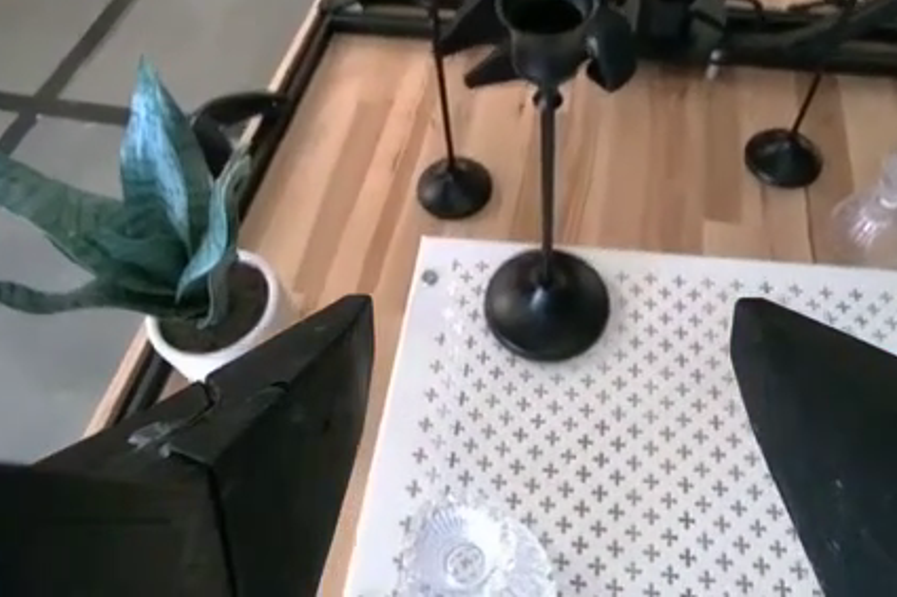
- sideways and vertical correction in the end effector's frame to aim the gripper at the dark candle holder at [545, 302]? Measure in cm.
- The gripper should go 1.5 cm right and 10.7 cm down.
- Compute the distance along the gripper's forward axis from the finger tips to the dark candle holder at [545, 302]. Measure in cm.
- Estimated 22.9 cm.
